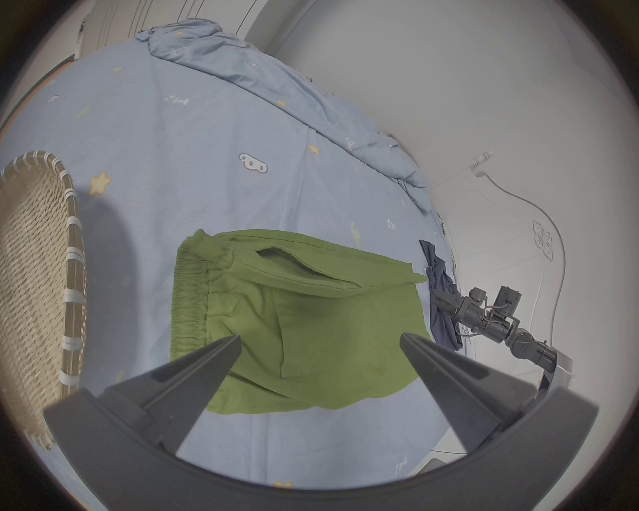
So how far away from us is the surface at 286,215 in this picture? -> 10.2 inches
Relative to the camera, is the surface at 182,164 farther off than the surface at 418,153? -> No
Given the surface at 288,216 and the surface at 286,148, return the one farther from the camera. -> The surface at 286,148
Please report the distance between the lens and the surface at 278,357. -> 5.9 inches
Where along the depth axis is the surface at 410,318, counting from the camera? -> 13.8 inches
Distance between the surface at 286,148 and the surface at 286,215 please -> 6.9 inches
